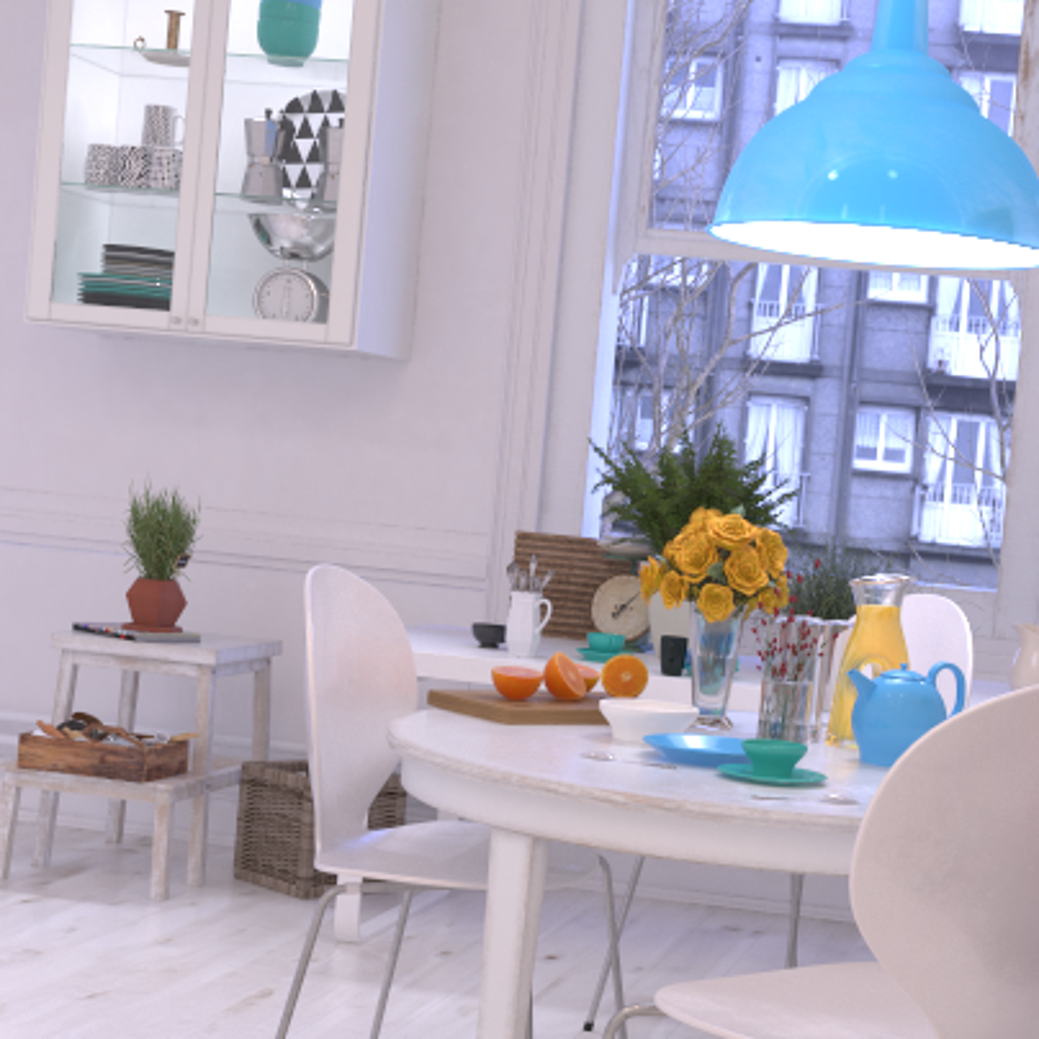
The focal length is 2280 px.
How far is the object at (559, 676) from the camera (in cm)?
358.9
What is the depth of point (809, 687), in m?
3.487
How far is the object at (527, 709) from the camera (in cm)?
356.6
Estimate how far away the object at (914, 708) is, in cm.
332.0
